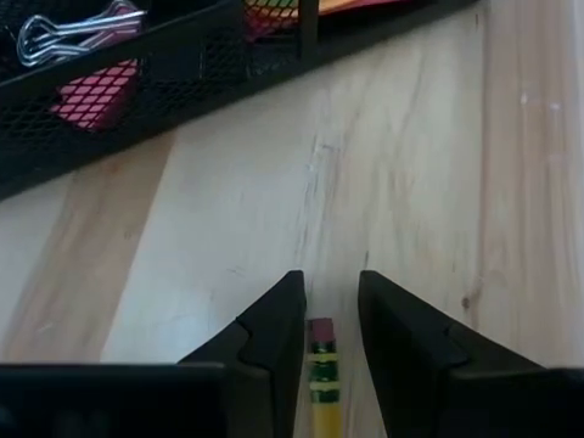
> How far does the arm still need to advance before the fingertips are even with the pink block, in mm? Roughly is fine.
approx. 24 millimetres
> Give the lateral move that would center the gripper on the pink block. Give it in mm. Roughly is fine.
left 70 millimetres
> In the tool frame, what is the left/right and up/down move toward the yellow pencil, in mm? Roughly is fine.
left 3 millimetres / down 17 millimetres
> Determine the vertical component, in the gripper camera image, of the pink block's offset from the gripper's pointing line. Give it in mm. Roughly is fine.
up 52 millimetres
